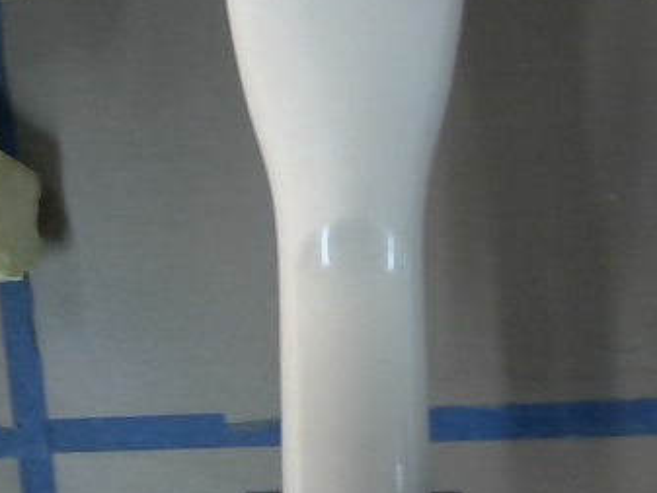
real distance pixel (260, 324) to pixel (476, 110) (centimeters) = 7.9
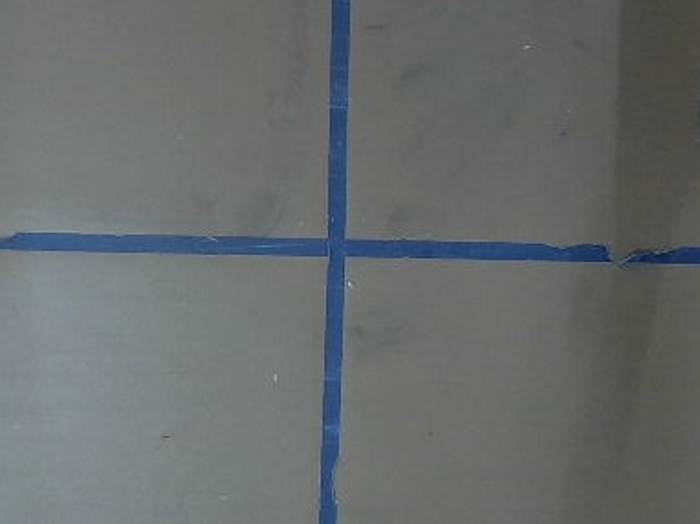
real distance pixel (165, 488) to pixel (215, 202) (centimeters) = 16.5
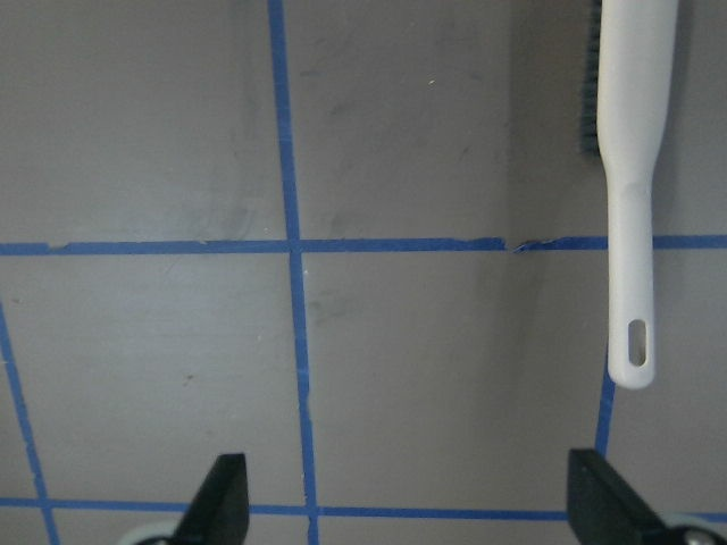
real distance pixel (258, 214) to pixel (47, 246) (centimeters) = 16.7
